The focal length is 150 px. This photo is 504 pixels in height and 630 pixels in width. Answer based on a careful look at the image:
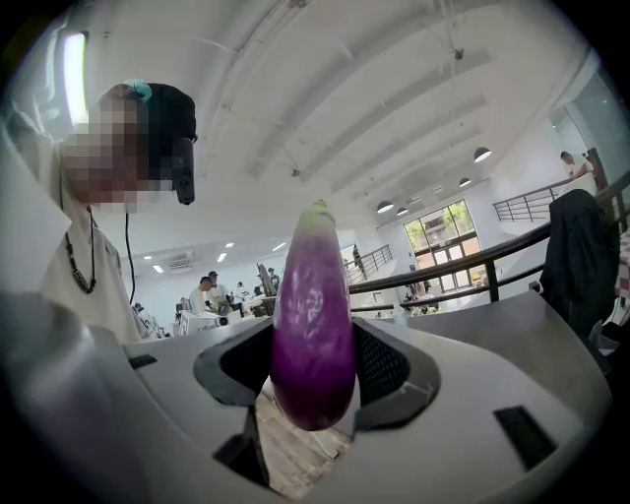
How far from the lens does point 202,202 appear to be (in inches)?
84.80

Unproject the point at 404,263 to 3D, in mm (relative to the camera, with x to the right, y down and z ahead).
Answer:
(4238, 740, 6514)

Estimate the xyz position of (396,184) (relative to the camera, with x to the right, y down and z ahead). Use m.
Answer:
(3.028, -2.375, 4.961)

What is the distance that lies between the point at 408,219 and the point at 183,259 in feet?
33.592

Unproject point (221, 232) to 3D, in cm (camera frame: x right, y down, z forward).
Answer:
(-159.8, -25.8, 231.0)

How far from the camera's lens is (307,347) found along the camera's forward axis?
69mm

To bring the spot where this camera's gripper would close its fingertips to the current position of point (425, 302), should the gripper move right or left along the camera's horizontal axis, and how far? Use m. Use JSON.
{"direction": "right", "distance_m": 0.789}

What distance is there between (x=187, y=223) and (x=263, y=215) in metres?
1.448

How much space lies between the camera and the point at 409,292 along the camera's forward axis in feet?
19.486

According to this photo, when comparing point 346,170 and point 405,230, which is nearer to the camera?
point 346,170

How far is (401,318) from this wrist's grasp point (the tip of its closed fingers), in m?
0.777

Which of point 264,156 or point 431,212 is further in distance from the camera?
point 431,212

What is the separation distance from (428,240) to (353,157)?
5256 millimetres

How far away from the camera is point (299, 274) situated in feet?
0.271

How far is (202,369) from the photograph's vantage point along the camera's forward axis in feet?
0.120

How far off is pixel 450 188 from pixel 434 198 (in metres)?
0.775

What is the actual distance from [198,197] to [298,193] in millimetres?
2447

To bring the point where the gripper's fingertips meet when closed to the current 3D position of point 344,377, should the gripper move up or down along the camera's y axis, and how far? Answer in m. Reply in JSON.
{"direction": "down", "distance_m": 0.018}

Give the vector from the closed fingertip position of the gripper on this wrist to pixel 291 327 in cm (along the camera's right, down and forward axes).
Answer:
(-0.5, -1.1, -3.4)

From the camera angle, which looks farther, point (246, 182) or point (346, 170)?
point (346, 170)

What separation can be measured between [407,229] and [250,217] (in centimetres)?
681.4

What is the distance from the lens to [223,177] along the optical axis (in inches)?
100.26

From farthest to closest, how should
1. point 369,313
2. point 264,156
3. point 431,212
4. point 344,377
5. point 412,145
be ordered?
1. point 431,212
2. point 369,313
3. point 412,145
4. point 264,156
5. point 344,377

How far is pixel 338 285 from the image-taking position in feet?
0.281

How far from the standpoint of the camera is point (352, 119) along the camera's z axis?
2443mm

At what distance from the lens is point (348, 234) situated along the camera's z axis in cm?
597.3

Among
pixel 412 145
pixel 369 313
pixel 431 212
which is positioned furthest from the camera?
pixel 431 212
